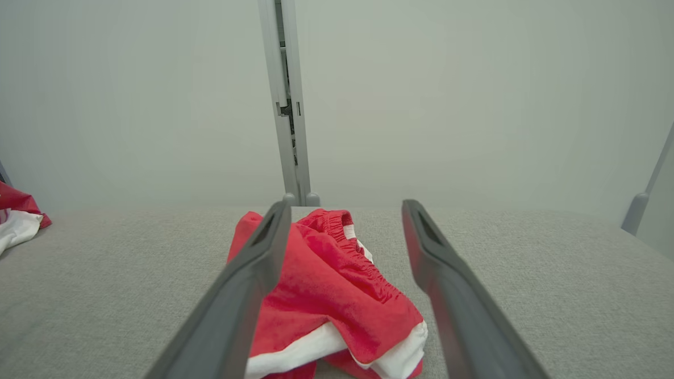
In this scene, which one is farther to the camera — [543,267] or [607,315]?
[543,267]

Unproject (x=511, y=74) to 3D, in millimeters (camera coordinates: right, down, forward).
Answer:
(408, -267, 644)

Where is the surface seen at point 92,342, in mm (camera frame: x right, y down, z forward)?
(-220, 138, 245)

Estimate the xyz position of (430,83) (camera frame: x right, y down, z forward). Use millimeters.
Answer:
(225, -254, 668)

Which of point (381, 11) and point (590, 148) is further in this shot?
point (590, 148)

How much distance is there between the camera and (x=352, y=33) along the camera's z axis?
2.104ft

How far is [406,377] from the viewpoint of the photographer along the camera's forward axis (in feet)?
0.63

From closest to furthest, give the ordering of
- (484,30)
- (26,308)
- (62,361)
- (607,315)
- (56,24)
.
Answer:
1. (62,361)
2. (607,315)
3. (26,308)
4. (484,30)
5. (56,24)

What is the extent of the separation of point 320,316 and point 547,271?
266mm

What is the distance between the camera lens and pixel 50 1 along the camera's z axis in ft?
2.19

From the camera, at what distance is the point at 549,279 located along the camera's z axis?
29.4 cm

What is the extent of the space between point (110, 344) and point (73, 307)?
0.275 ft

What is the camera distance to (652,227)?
723mm

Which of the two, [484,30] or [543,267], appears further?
[484,30]

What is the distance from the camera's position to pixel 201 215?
0.46 metres

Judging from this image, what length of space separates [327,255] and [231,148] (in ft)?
2.08

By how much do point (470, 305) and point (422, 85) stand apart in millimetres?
688

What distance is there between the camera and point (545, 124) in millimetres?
681

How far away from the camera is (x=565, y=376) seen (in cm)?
20.5

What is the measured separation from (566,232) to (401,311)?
32.6 cm

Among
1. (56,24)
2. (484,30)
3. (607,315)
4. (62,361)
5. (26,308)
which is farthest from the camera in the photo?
(56,24)

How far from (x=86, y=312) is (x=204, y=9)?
0.67 meters

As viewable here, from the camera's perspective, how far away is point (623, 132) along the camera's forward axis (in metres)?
0.67
